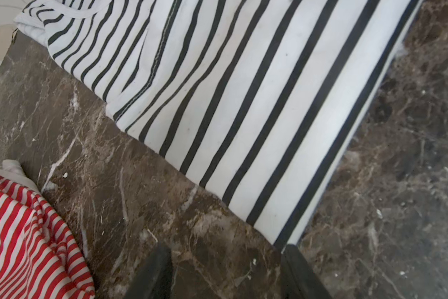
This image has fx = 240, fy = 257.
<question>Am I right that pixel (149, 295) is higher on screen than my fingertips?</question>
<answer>no</answer>
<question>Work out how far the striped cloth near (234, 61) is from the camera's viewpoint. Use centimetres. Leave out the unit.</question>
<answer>16.3</answer>
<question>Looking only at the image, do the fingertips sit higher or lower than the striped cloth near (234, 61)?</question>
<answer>lower</answer>
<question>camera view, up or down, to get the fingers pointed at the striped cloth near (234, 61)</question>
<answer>up</answer>
